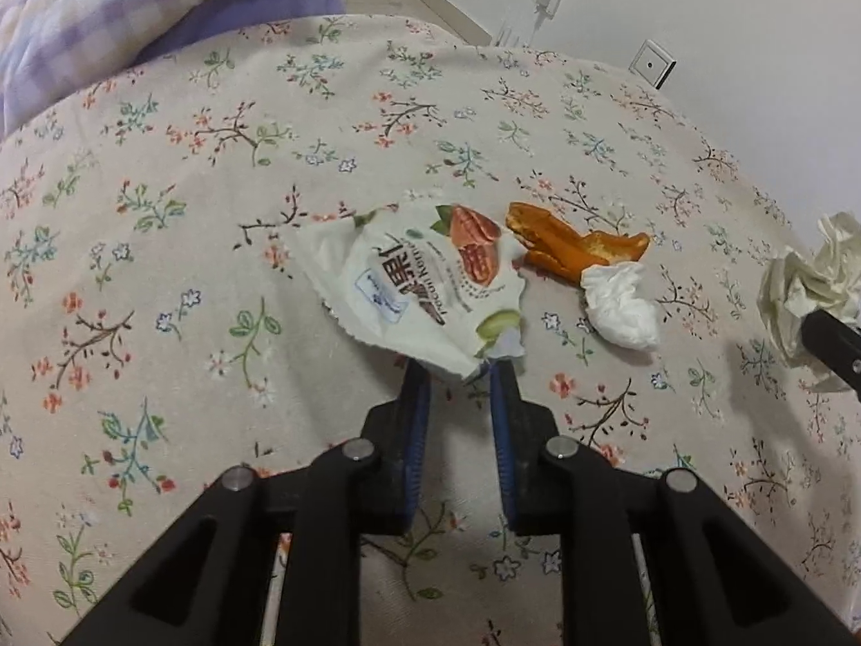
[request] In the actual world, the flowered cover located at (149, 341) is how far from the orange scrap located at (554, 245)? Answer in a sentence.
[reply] The estimated distance from the orange scrap located at (554, 245) to the flowered cover located at (149, 341) is 0.178 m.
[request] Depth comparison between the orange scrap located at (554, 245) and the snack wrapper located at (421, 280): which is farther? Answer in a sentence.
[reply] When the orange scrap located at (554, 245) and the snack wrapper located at (421, 280) are compared by camera distance, the farther is the orange scrap.
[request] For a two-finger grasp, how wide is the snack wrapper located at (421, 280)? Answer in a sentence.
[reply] Measured across, the snack wrapper located at (421, 280) comes to 0.081 m.
